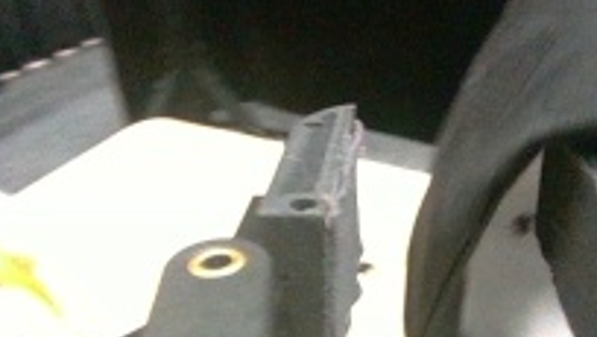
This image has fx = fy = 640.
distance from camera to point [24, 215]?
It's roughly 597 mm from the lens.
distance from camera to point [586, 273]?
It's roughly 81 mm from the lens.
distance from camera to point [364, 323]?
It's roughly 437 mm from the lens.
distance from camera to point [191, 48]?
It's roughly 1601 mm from the lens.
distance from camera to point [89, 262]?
It's roughly 529 mm from the lens.
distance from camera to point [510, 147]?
It's roughly 90 mm from the lens.
